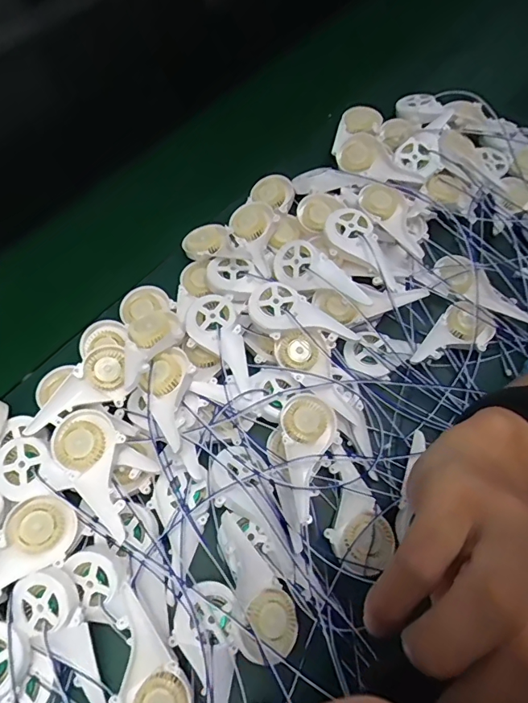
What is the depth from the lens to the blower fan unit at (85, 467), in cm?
31.9
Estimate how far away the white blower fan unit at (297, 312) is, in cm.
37.0
